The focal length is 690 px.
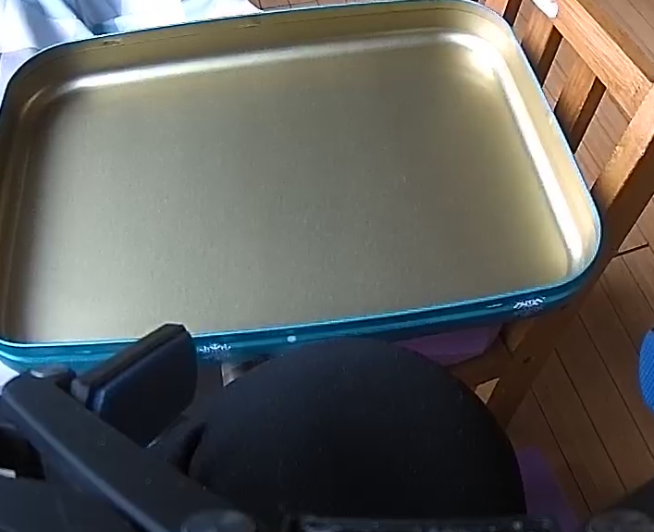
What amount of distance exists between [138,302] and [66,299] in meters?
0.037

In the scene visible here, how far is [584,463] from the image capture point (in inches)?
25.74

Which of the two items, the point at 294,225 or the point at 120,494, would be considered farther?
the point at 294,225

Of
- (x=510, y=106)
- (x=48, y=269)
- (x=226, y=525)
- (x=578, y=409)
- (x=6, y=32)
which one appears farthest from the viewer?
(x=578, y=409)

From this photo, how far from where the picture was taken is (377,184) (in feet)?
1.149

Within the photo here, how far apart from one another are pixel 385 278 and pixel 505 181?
87mm

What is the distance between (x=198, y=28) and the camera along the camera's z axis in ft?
1.236

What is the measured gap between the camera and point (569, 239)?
0.326m

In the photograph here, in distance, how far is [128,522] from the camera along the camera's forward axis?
6.2cm

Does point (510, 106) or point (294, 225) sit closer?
point (294, 225)

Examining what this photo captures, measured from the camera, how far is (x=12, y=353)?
0.880 ft

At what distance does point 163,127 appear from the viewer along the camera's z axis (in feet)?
1.223

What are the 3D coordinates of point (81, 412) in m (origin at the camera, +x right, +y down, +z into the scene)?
(-0.031, 0.019, 0.082)

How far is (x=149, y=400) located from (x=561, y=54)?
357mm

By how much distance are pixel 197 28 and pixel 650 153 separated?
25.7cm

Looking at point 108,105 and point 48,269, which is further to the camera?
point 108,105

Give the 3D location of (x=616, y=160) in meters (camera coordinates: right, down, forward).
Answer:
(0.144, -0.051, 0.320)

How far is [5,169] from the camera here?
0.339 metres

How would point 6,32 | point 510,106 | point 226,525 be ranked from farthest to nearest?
point 6,32
point 510,106
point 226,525

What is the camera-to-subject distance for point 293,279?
1.056 feet

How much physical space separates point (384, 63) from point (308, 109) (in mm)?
56

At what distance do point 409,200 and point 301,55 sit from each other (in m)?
0.119

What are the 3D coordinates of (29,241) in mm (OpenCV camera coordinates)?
(-154, -8, 333)
